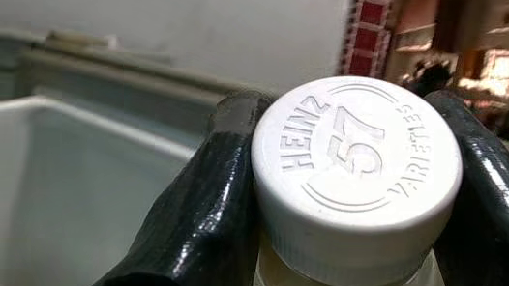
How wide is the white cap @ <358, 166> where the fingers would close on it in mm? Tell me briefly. 34 mm
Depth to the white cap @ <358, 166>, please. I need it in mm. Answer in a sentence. The depth is 64 mm.
